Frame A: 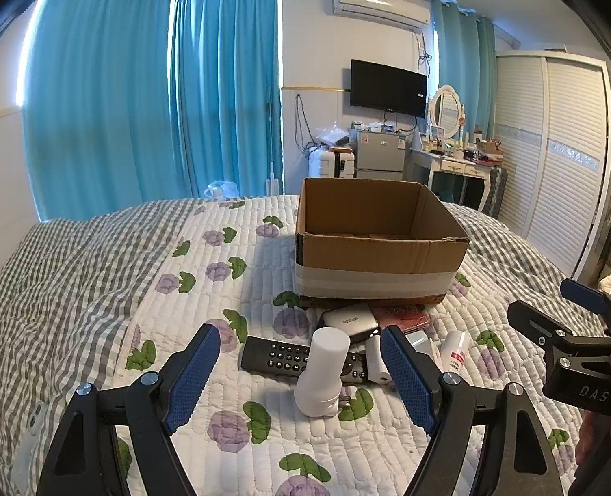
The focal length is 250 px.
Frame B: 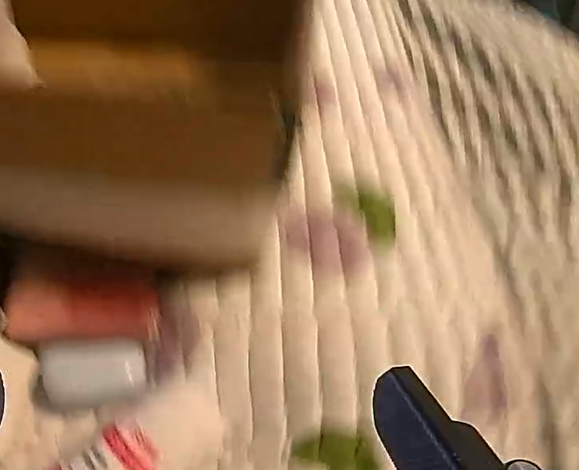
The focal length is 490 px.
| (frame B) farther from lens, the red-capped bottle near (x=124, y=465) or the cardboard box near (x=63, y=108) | red-capped bottle |
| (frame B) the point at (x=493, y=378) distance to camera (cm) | 20 |
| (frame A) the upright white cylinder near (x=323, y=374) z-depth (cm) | 20 |
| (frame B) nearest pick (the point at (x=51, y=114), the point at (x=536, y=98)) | point at (x=51, y=114) |
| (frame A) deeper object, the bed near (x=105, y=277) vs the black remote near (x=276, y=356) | bed |
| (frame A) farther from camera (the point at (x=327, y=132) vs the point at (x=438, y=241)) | point at (x=327, y=132) |
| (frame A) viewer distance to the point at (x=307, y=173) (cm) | 216 |
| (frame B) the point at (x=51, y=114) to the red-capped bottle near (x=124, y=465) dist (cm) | 13 |
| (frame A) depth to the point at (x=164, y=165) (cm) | 160 |
